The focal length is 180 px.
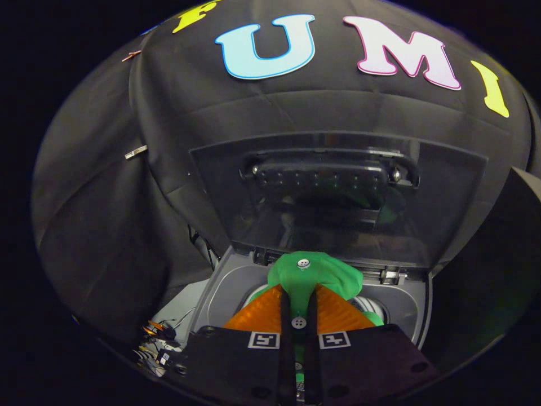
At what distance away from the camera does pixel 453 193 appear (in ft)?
0.390

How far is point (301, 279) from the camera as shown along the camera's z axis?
0.135 m

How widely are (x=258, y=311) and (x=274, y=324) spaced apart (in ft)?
0.059

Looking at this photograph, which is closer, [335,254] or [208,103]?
[335,254]

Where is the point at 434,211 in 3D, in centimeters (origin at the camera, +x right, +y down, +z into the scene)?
(17.6, 0.8, 14.2)

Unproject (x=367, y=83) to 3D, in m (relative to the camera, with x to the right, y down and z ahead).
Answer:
(0.242, -0.386, 0.352)

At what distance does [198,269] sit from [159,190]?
2.103 feet

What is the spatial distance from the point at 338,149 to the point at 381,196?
2.71 inches

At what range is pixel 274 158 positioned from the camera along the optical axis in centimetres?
18.7

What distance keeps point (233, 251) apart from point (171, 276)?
0.968 m

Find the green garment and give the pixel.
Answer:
(312, 277)

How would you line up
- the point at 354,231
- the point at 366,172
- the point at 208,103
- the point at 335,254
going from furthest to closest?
1. the point at 208,103
2. the point at 335,254
3. the point at 354,231
4. the point at 366,172

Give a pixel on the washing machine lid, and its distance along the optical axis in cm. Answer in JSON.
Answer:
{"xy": [338, 197], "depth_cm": 17.8}

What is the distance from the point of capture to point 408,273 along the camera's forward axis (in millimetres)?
203

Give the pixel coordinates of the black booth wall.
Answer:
(105, 225)

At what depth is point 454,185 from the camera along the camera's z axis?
0.374ft

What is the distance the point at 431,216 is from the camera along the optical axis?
14.7cm

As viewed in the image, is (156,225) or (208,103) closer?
(208,103)

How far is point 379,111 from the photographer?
393mm

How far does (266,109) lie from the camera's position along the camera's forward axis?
1.613 ft
